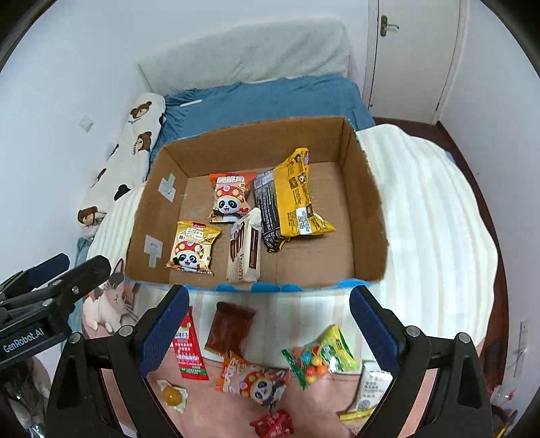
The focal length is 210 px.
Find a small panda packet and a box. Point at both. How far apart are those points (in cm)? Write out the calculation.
Small panda packet: at (231, 190), depth: about 37.7 cm
Box: at (179, 190), depth: about 44.2 cm
Gap across the image: about 13.7 cm
Depth gap = 44.2 - 37.7 = 6.5 cm
Distance = sqrt(gap across the image^2 + depth gap^2) = sqrt(13.7^2 + 6.5^2) = 15.2 cm
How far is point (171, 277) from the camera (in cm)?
39.0
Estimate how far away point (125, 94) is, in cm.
110.0
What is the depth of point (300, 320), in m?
0.32
